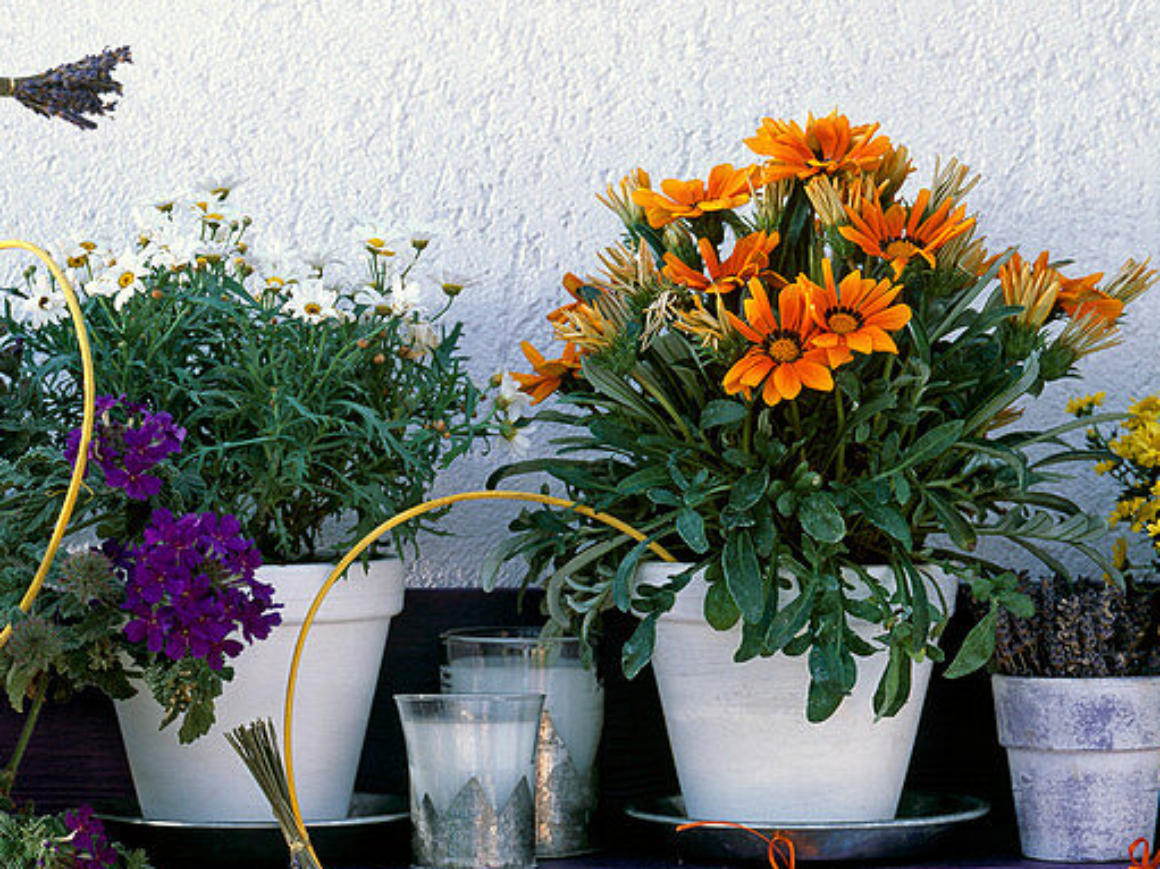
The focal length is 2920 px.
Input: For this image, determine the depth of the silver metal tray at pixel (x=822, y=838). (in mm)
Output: 1263mm
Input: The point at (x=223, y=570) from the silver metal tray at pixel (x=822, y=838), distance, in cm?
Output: 28.3cm
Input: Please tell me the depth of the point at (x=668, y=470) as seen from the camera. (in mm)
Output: 1265mm
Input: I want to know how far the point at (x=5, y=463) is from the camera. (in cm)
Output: 124.6cm
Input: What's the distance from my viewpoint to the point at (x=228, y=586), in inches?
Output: 47.5in
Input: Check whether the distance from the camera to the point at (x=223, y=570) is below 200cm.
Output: yes
